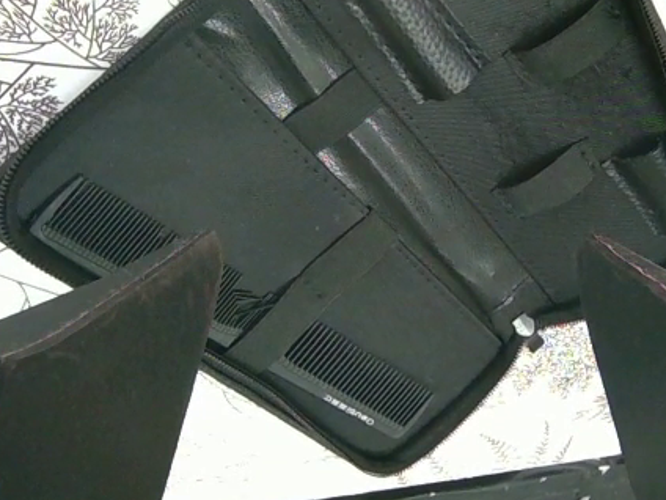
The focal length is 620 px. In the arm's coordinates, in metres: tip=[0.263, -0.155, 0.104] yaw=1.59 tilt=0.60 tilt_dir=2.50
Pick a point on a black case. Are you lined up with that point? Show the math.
Black case: pixel (421, 88)
Where the gripper would land if lowered straight down: (313, 141)
Gap right in the picture ≈ 0.035 m
Gap up in the picture ≈ 0.018 m
Picture right, in the arm's axes = (cos(yaw), sin(yaw)) = (cos(1.59), sin(1.59)) = (-0.019, 1.000)
Picture up, in the arm's axes = (-sin(yaw), cos(yaw)) = (-1.000, -0.019)
Move = gap right * picture right + gap up * picture up = 0.035 * (-0.019, 1.000) + 0.018 * (-1.000, -0.019) = (-0.019, 0.035) m
Target = tip + move = (0.263, -0.155) + (-0.019, 0.035) = (0.244, -0.120) m
Distance to move = sqrt((-0.019)^2 + 0.035^2) = 0.040 m
Lined up (within 0.02 m)? 0.040 >= 0.02, so no
